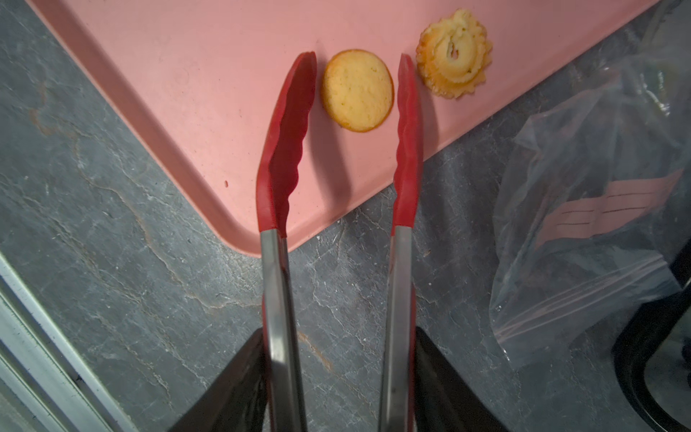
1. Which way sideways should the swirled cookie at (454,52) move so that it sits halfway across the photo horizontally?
left
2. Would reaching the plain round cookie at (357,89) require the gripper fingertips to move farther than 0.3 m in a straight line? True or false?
false
